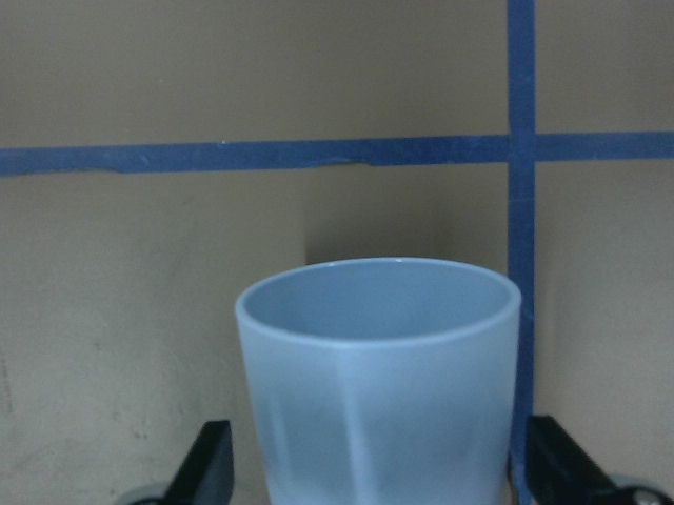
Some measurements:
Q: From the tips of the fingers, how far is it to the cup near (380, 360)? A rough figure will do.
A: About 6 centimetres straight-line.
